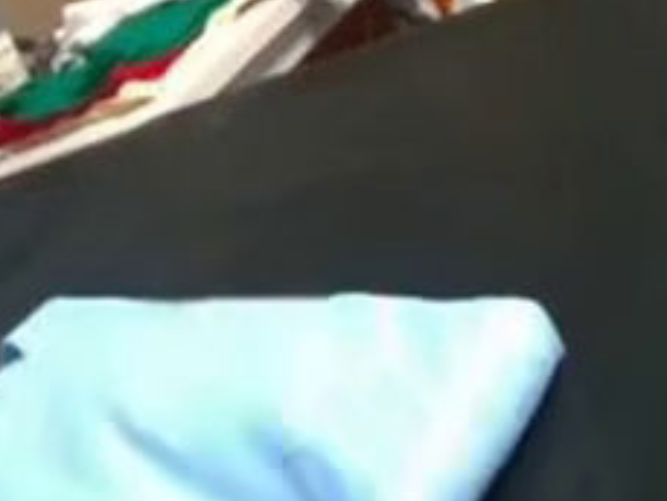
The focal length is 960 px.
Say the depth of the shirt at 182,473. Answer: about 27.2cm
Depth of the spot at pixel 219,228 from the viewer? Answer: about 51.7cm
Need the closer of the spot at pixel 362,260 and the spot at pixel 633,435 to the camera. Answer: the spot at pixel 633,435
Guess how far the spot at pixel 117,4 is from the lens. Answer: about 105.0cm
Compute the depth of the spot at pixel 48,254 in camera coordinates. Answer: about 64.0cm
From where this photo was taken, how far away is the spot at pixel 458,368? Answer: about 27.2cm
Check whether the distance from the camera to the spot at pixel 33,272 is below 30cm. Answer: no
